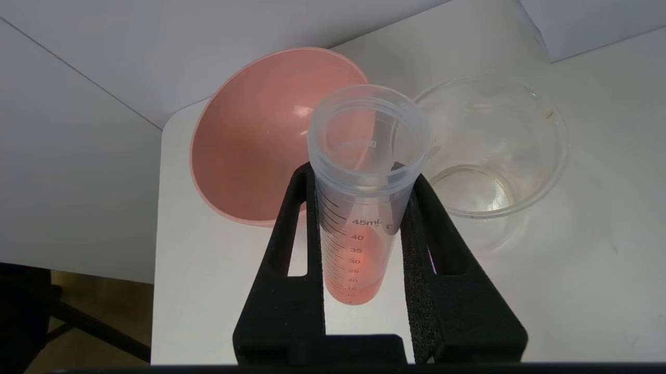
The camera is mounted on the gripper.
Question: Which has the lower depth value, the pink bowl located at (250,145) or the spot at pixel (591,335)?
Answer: spot at pixel (591,335)

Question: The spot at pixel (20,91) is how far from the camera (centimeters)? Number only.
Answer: 32.0

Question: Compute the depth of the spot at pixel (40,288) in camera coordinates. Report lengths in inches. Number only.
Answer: 31.4

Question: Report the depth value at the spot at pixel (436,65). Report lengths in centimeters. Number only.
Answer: 31.3

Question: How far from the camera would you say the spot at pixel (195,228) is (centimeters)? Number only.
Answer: 33.0

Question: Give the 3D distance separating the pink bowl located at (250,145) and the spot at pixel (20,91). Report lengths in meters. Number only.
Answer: 0.231

